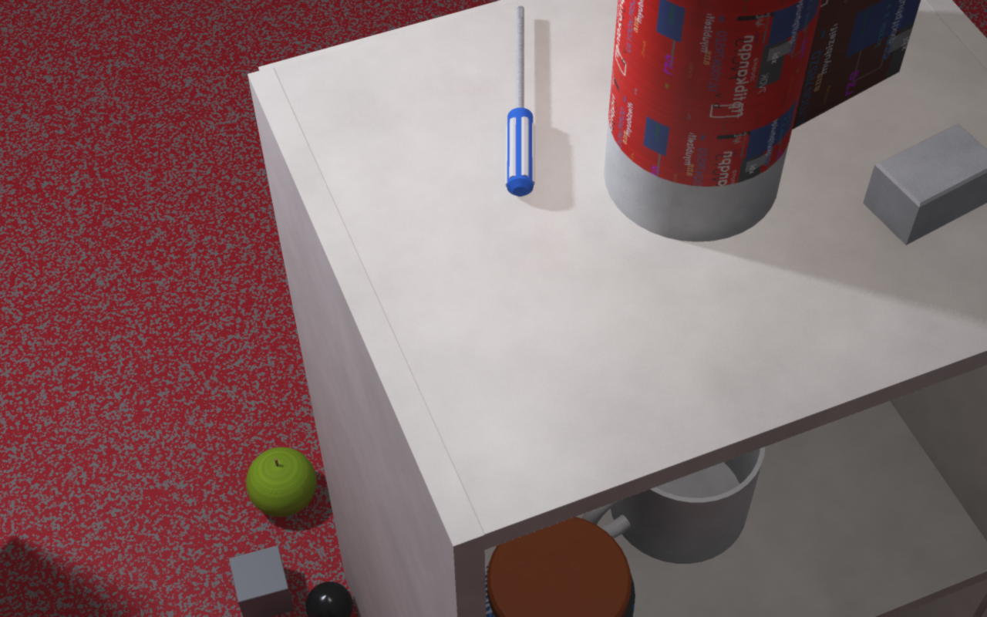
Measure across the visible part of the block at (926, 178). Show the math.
Physical size ≈ 4.1 cm
Opposite edges: (910, 146), (948, 222)
Size in the image = √((948 - 910)² + (222 - 146)²) = 85 px
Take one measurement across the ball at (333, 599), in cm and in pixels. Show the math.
Physical size ≈ 3.7 cm
Opposite edges: (307, 599), (352, 599)
Size in the image = 352 - 307 = 45 px
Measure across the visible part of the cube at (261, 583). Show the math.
Physical size ≈ 4.2 cm
Opposite edges: (236, 590), (285, 578)
Size in the image = √((285 - 236)² + (590 - 578)²) = 50 px
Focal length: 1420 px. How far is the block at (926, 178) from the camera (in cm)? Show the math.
Distance = focal length · physical size / size in the image = 1420 · 4.1 / 85 = 68.5 cm
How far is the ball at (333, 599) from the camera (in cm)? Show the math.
Distance = focal length · physical size / size in the image = 1420 · 3.7 / 45 = 116.8 cm
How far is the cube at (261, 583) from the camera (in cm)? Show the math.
Distance = focal length · physical size / size in the image = 1420 · 4.2 / 50 = 119.3 cm
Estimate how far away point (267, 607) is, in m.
1.203
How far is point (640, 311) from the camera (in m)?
0.667
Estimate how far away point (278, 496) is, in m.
1.236
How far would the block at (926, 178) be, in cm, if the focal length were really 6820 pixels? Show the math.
Distance = focal length · physical size / size in the image = 6820 · 4.1 / 85 = 329.0 cm
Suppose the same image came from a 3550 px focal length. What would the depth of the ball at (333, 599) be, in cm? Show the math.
Distance = focal length · physical size / size in the image = 3550 · 3.7 / 45 = 291.9 cm
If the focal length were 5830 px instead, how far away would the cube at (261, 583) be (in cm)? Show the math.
Distance = focal length · physical size / size in the image = 5830 · 4.2 / 50 = 489.7 cm
